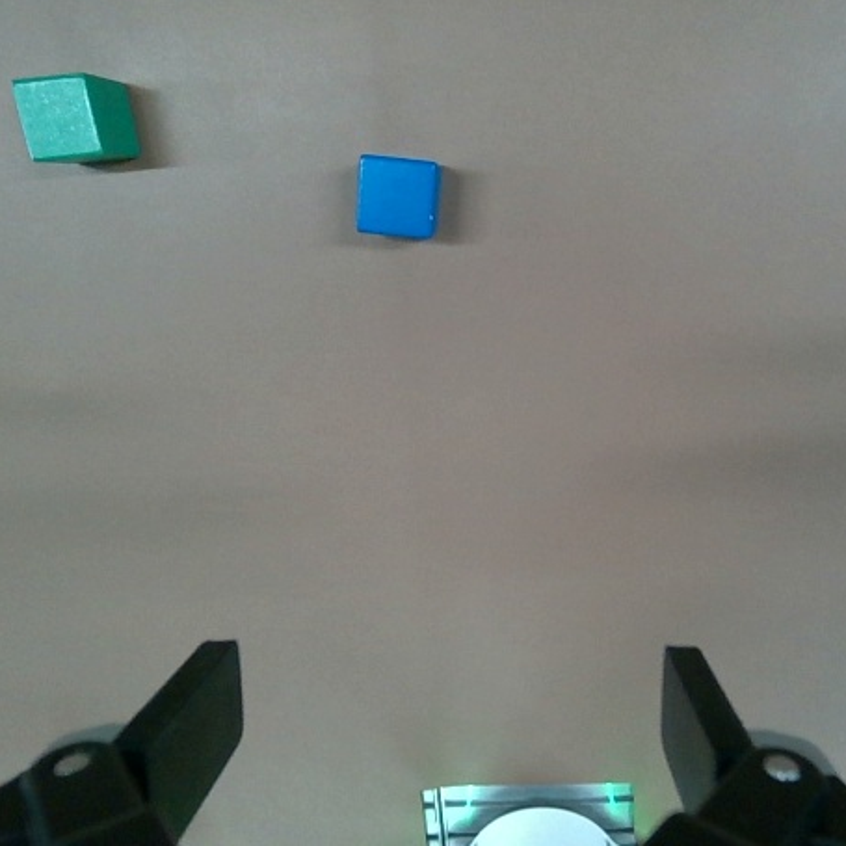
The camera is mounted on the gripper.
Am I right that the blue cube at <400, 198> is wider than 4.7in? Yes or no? No.
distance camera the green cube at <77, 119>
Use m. 0.451m.
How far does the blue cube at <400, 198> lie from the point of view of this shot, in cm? 46.2cm.
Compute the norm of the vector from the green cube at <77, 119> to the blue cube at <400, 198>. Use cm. 21.0cm.
